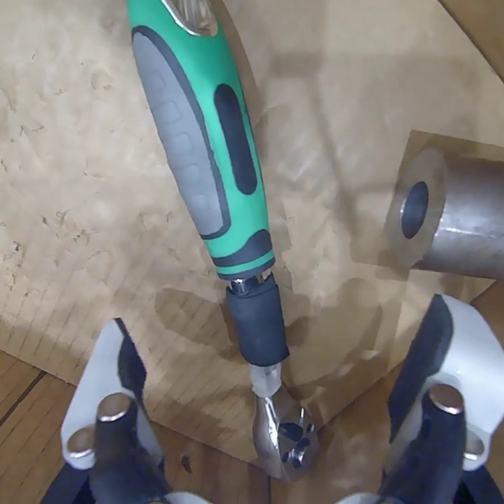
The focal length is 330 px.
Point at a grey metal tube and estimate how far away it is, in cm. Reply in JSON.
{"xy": [498, 227], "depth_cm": 9.7}
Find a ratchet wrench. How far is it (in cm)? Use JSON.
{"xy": [202, 137], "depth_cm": 8.9}
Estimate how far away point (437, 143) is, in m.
0.12
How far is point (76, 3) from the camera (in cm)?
9.3
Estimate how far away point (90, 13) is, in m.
0.09
